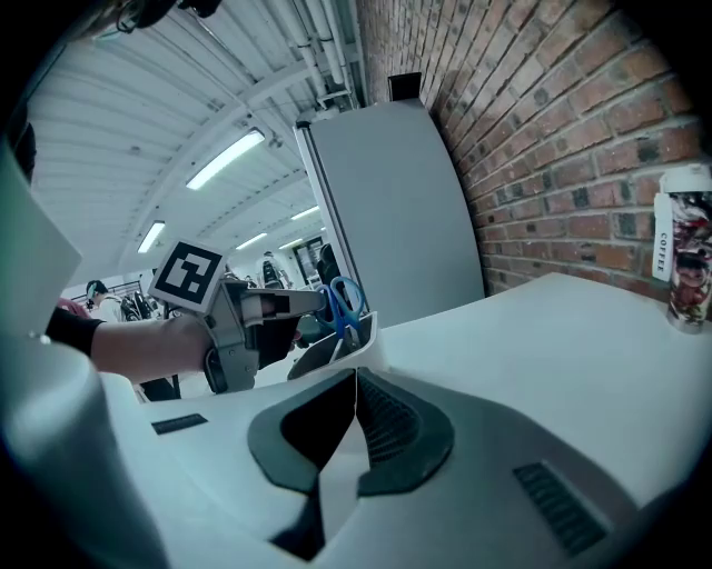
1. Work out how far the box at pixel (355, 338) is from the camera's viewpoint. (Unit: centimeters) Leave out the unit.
22.3
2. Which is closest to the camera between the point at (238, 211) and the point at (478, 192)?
point at (478, 192)
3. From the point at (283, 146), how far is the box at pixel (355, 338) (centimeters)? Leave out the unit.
302.8
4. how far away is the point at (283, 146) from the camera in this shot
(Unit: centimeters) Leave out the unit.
198.4
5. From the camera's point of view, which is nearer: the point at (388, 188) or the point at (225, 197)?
point at (388, 188)
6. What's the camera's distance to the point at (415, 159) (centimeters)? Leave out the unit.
51.7
